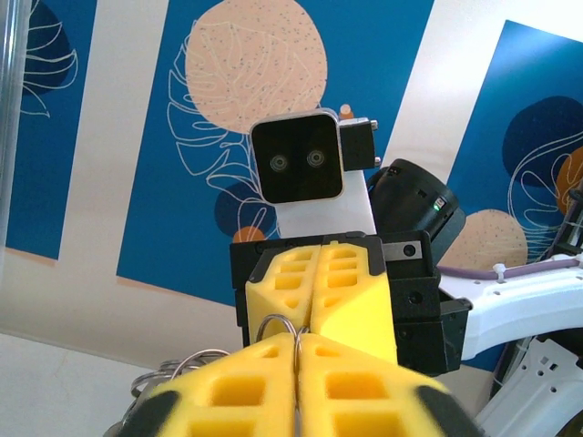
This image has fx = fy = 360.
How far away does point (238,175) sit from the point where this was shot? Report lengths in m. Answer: 0.64
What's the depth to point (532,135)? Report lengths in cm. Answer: 62
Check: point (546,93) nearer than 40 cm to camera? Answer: no
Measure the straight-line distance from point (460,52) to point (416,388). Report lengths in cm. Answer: 66
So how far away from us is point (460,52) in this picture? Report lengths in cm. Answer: 59
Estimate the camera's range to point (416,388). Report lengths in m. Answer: 0.06
